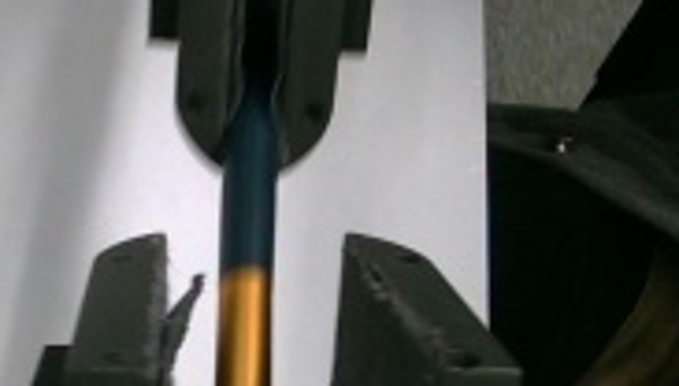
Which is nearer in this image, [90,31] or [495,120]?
[90,31]

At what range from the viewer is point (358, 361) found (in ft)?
0.323

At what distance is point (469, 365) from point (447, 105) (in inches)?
7.35

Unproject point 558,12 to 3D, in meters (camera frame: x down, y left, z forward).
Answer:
(-0.232, -0.277, 1.144)

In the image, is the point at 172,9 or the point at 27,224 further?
the point at 27,224

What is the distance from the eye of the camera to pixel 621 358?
0.359 metres

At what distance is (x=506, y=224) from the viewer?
0.393 meters

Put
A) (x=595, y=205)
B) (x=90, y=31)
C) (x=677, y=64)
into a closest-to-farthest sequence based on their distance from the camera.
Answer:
(x=90, y=31) < (x=595, y=205) < (x=677, y=64)

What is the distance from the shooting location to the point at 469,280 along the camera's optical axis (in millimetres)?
236

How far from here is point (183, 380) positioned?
199mm

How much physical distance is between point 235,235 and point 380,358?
0.104ft

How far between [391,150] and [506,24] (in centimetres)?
91.3

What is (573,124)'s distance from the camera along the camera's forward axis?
0.456 m

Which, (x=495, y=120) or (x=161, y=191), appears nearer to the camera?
(x=161, y=191)

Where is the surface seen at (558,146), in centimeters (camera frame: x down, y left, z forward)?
(-2.1, -10.1, 41.3)

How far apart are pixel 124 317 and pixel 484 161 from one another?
0.185 metres

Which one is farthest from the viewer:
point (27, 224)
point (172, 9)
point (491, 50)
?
point (491, 50)

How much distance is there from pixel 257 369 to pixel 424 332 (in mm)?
30

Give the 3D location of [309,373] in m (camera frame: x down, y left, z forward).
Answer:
(0.047, 0.008, 0.211)

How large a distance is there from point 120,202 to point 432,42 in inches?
4.45

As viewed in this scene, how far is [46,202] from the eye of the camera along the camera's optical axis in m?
0.207

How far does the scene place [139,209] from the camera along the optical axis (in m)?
0.215

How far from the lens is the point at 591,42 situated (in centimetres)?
113.6
